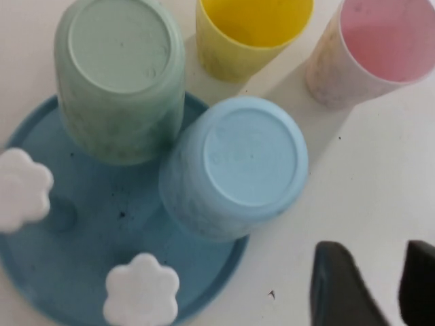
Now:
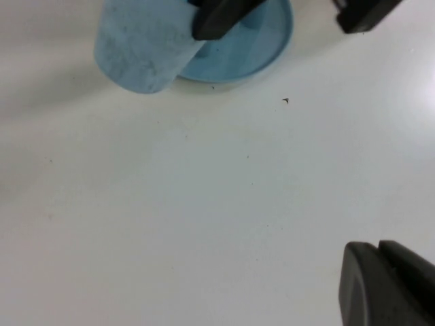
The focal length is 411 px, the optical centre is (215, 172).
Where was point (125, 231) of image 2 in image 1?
out of view
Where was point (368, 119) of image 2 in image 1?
[353, 252]
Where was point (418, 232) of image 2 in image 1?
out of view
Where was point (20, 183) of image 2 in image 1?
out of view
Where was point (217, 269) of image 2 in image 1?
out of view
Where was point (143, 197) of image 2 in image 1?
out of view
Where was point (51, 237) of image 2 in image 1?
out of view
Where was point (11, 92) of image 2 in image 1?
out of view
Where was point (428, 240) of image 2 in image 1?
out of view
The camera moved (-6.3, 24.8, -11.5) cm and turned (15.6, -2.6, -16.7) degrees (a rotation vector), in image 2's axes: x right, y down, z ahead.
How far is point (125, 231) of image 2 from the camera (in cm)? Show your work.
Match in image 1: out of view, so can't triangulate
Depth ≈ 32.0 cm
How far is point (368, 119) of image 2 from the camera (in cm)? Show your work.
Match in image 1: (353, 252)
Lens distortion: small
With the camera's turn undone = (353, 252) rotated by (-15.6, 2.6, 16.7) degrees = (340, 425)
Parallax in y = 425 - 119 = 306 px
Pixels from centre = 425 - 172 = 253 px
Depth = (focal length * move down - pixels from centre * move ahead) / parallax = (411 * 24.8 - 253 * (-11.5)) / 306 = (10192.8 - (-2909.5)) / 306 = 13102.3 / 306 = 42.8 cm
